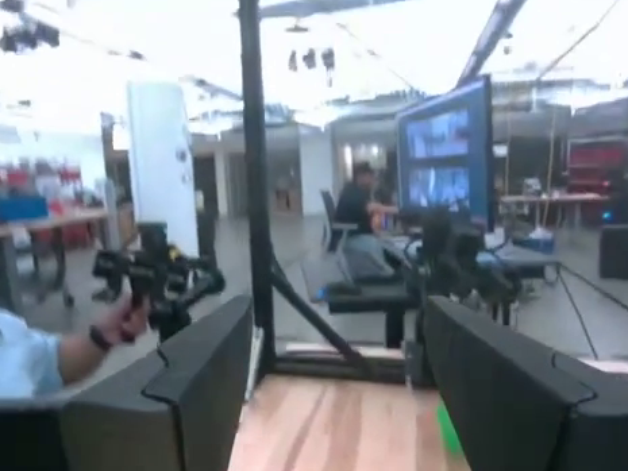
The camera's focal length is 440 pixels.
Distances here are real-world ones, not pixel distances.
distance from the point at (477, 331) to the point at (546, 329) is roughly 3.8 meters
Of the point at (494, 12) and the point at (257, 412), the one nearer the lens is the point at (257, 412).
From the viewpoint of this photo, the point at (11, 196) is 3.2 meters away.
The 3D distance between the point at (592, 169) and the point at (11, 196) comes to 5.8 meters.
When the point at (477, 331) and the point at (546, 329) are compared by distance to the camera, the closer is the point at (477, 331).
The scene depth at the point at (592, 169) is 5.1 meters.
